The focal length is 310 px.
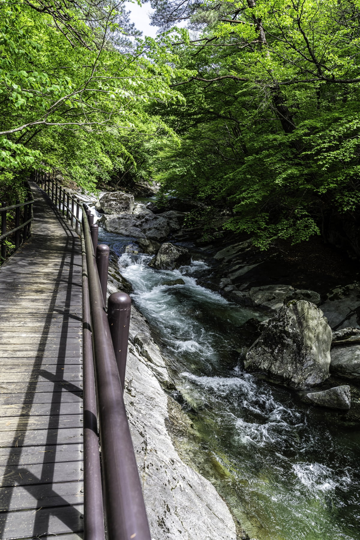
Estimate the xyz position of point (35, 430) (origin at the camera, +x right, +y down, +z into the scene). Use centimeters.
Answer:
(-120, 134, 259)

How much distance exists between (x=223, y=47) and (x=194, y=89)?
7.23 feet

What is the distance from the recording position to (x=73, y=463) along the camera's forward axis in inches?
91.9

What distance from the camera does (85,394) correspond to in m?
1.36

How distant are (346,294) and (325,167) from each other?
173 inches

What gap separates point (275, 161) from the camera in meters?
10.7

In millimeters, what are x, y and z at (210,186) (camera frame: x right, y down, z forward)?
(1454, -3936, 14656)

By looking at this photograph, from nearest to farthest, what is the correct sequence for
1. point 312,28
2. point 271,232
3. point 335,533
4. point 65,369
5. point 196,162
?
point 65,369 → point 335,533 → point 312,28 → point 271,232 → point 196,162

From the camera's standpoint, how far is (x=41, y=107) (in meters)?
4.45

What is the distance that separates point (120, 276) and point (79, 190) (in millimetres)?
18303

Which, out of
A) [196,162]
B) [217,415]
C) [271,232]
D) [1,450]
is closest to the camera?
[1,450]

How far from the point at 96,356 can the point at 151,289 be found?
11.3 meters

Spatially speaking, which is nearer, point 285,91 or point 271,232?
point 285,91

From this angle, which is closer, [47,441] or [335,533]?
[47,441]

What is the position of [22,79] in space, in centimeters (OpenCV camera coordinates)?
(-248, -301, 490)

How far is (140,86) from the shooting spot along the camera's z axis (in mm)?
6883

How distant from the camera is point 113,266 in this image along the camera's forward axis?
43.1 ft

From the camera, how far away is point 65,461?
235cm

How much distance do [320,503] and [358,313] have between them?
6692mm

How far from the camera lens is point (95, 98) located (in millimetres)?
8352

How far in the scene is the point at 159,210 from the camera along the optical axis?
24438mm

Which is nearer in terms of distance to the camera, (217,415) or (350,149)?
(217,415)

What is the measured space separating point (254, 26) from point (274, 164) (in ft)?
14.7
